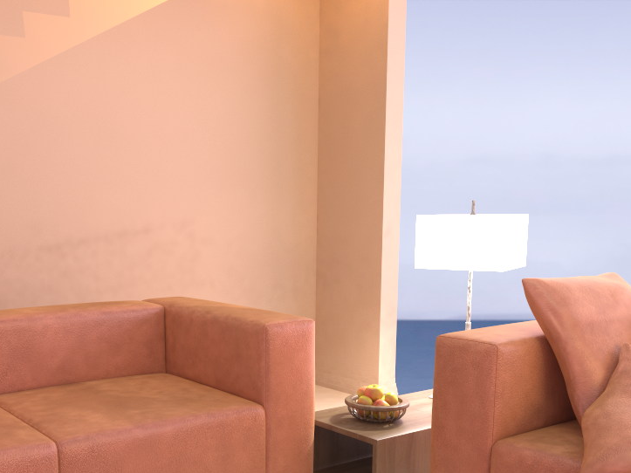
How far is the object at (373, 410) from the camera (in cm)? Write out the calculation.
Edge pixels: (345, 402), (408, 407)
Real span ≈ 23.6 cm
Apparent span = √((408 - 345)² + (407 - 402)²) = 63 px
Focal length ≈ 770 px
Distance = focal length × real span / apparent span = 770 × 23.6 / 63 = 288.4 cm
